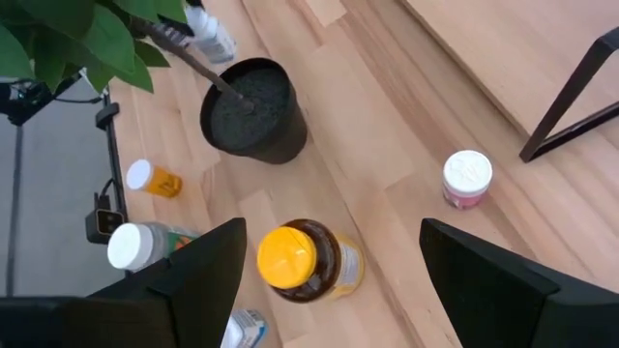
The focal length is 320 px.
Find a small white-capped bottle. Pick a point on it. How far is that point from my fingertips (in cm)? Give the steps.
Where the fingertips would meet: pixel (338, 228), depth ~ 10.9 cm
Small white-capped bottle: pixel (211, 39), depth ~ 45.3 cm
Ahead = object depth - fingertip depth = 45.3 - 10.9 = 34.4 cm
Right of the fingertips ~ -15.0 cm
Down from the fingertips ~ -21.6 cm
Distance = sqrt(ahead**2 + right**2 + down**2) = sqrt(34.4**2 + (-15.0)**2 + (-21.6)**2) = 43.3 cm
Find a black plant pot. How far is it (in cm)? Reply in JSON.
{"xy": [265, 136], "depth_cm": 33.9}
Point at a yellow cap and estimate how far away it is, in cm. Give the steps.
Position in the image: (286, 249)
Edges: (279, 287), (294, 229)
Apparent size = sqrt((294 - 279)**2 + (287 - 229)**2) = 60 px
Actual size ~ 4.6 cm
Distance = focal length * actual size / apparent size = 320 * 4.6 / 60 = 24.5 cm
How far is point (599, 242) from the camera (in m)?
0.283
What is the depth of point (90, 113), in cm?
67.6
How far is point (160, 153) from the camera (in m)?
0.534
